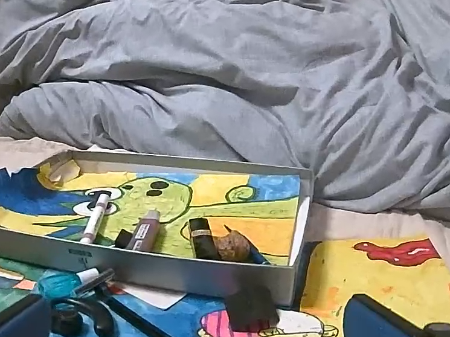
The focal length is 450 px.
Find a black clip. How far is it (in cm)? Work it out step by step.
Position in the image: (251, 302)
Edges: (227, 313), (274, 302)
Apparent span = sqrt((274 - 227)^2 + (313 - 302)^2) = 48 px
Physical span ≈ 3.6 cm
Depth = focal length * physical span / apparent span = 450 * 3.6 / 48 = 33.8 cm
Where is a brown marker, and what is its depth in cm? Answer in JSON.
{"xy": [145, 234], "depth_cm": 41.8}
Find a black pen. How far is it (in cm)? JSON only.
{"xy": [141, 320], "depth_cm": 32.2}
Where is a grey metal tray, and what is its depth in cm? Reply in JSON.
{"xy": [45, 250], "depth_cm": 38.7}
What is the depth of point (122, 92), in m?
0.708
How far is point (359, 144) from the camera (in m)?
0.509
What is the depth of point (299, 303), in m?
0.345
